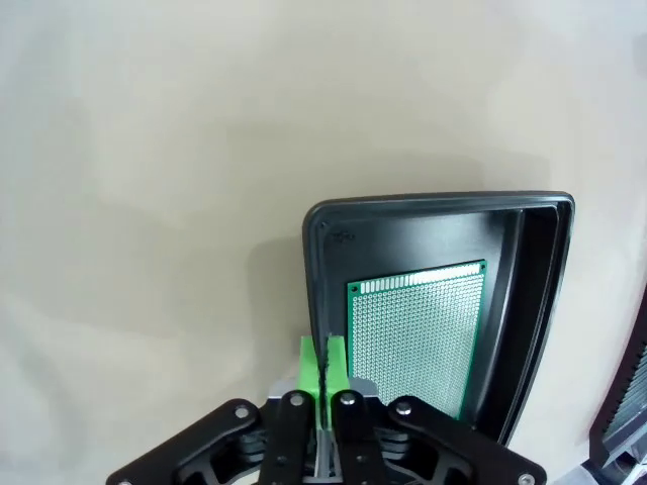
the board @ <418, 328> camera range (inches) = 7.2
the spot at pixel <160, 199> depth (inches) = 5.5
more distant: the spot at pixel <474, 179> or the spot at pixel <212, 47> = spot at pixel <474, 179>
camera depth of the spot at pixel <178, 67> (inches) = 4.9
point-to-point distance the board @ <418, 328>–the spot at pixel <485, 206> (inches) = 2.9
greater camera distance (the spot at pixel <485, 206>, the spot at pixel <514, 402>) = spot at pixel <514, 402>
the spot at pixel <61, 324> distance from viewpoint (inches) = 5.7
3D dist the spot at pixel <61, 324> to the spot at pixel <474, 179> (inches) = 8.6
